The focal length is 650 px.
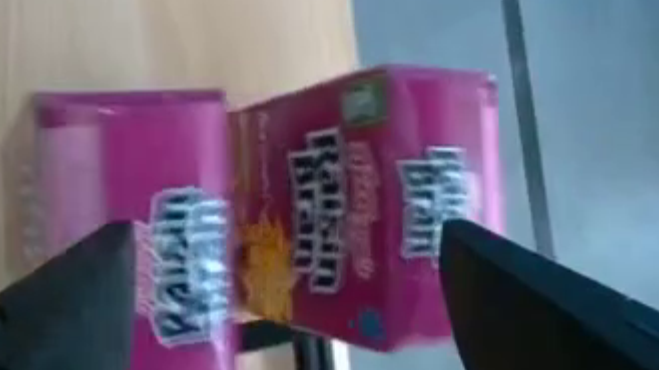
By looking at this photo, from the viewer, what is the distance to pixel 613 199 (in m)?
2.132

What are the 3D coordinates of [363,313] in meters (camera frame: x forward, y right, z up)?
(0.172, 0.008, -0.033)

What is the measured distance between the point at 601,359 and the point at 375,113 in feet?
0.340

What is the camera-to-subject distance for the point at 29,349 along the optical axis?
2.44 inches

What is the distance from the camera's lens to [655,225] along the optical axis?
2252mm

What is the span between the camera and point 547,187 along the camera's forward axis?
195.7 centimetres

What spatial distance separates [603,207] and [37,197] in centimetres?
209.1

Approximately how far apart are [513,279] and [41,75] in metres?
0.200

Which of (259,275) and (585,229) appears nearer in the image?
(259,275)

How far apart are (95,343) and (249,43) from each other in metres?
0.220

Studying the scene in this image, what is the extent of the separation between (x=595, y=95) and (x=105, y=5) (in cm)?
208.1

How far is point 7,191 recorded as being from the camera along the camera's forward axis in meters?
0.220

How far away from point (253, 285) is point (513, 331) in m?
0.147

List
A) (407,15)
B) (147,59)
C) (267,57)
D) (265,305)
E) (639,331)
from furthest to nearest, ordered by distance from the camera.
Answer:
(407,15) > (267,57) > (147,59) > (265,305) > (639,331)

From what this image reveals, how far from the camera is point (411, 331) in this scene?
163mm

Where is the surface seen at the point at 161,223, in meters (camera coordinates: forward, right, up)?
(0.174, -0.046, -0.010)

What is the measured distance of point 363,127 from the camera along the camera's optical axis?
17.0cm

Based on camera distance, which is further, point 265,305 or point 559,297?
point 265,305

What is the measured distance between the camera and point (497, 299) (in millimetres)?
89

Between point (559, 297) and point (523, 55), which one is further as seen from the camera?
point (523, 55)

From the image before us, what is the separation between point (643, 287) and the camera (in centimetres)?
220.4

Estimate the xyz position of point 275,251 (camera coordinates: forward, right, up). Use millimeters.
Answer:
(210, -18, -21)

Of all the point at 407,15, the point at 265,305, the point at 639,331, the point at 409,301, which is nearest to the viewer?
the point at 639,331
